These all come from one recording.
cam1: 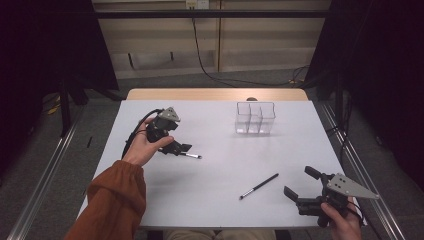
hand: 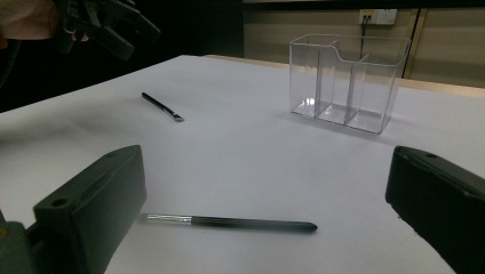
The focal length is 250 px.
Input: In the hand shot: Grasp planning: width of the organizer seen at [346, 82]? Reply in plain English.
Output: Measured across, the organizer seen at [346, 82] comes to 12.8 centimetres.
